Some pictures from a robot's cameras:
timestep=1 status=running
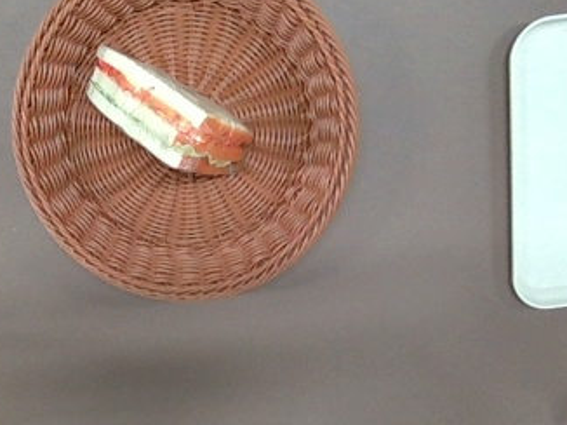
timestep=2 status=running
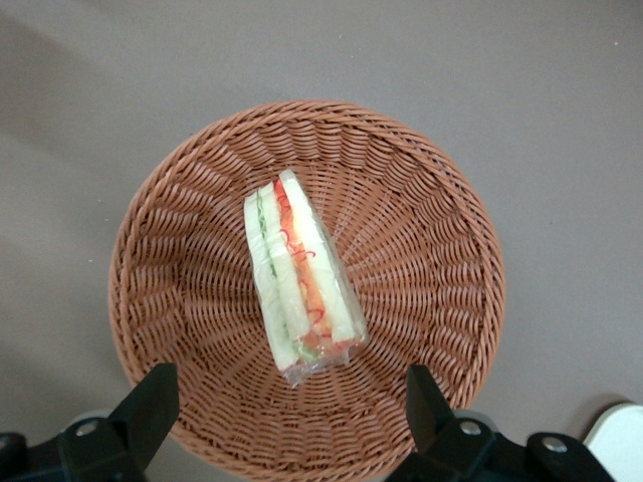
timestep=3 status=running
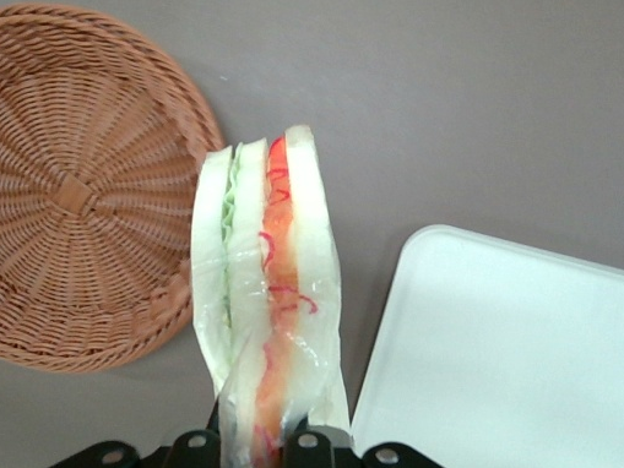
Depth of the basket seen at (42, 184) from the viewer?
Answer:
about 413 millimeters
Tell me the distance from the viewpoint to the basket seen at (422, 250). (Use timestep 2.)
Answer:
about 327 millimeters
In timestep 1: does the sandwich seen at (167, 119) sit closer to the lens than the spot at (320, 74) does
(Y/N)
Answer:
Y
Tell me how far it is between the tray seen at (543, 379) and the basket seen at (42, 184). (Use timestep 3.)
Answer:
about 487 millimeters
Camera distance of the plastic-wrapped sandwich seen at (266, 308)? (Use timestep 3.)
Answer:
about 154 millimeters
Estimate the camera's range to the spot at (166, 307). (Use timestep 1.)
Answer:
about 655 millimeters
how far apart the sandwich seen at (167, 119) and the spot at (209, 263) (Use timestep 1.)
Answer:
about 161 millimeters
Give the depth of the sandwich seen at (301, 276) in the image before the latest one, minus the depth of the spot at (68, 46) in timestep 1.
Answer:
-342 millimeters
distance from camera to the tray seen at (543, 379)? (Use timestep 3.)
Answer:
about 439 millimeters
